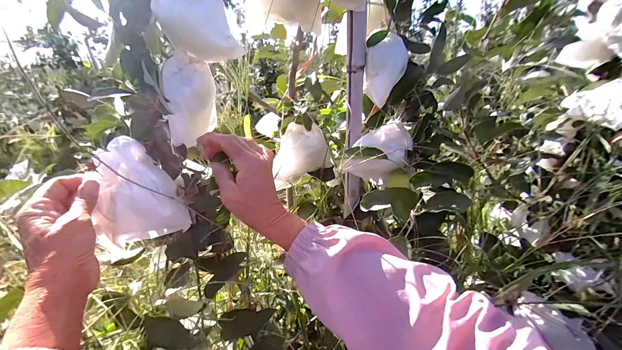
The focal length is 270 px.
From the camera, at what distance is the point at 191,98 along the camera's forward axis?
1.147 ft

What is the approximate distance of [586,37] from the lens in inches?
24.89

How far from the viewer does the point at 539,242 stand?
1.854 feet

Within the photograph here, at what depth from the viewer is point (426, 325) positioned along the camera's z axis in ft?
0.816

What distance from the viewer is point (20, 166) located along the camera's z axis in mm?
589

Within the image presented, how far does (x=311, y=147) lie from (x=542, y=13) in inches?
20.76

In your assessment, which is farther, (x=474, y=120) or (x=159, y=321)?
(x=474, y=120)

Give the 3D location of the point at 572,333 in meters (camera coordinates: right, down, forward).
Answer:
(0.454, 0.274, 0.466)

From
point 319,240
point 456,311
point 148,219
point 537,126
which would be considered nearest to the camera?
point 456,311

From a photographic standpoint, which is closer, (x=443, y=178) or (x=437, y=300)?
(x=437, y=300)

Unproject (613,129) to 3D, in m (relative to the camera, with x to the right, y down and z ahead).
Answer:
(0.617, -0.094, 0.549)

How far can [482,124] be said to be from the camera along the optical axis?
48.7 cm

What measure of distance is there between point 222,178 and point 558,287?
632 mm

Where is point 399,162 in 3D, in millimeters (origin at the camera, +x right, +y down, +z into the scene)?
(148, -21, 448)

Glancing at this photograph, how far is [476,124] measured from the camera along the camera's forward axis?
49.4 centimetres

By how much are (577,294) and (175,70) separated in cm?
73.0

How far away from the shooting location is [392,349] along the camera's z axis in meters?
0.255

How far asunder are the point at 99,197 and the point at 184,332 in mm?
209

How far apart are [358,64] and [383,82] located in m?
0.051

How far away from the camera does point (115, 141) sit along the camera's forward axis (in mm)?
307

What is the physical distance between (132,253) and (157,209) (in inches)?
3.89

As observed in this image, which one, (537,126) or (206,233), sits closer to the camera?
(206,233)

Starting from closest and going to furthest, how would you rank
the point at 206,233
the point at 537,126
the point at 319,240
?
1. the point at 319,240
2. the point at 206,233
3. the point at 537,126
